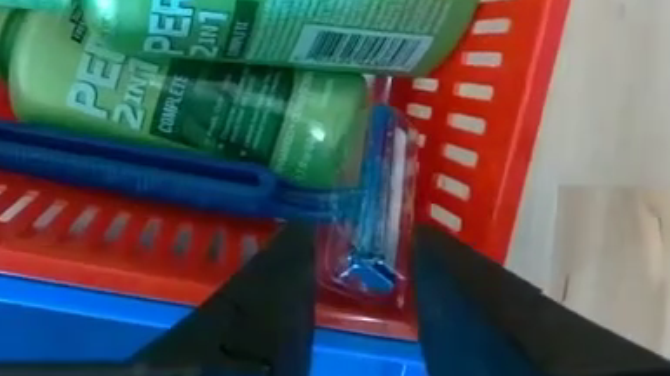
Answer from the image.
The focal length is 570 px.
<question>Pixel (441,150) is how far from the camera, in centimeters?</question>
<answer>about 13.0 centimeters</answer>
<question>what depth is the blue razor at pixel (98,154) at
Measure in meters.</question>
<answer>about 0.121 meters</answer>
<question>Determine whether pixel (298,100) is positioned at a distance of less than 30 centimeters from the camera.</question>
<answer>yes</answer>
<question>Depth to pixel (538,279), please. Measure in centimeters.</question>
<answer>about 17.8 centimeters</answer>
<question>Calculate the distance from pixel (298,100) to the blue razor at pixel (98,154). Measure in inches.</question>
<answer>about 1.8 inches</answer>
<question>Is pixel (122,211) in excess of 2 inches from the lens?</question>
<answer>yes</answer>
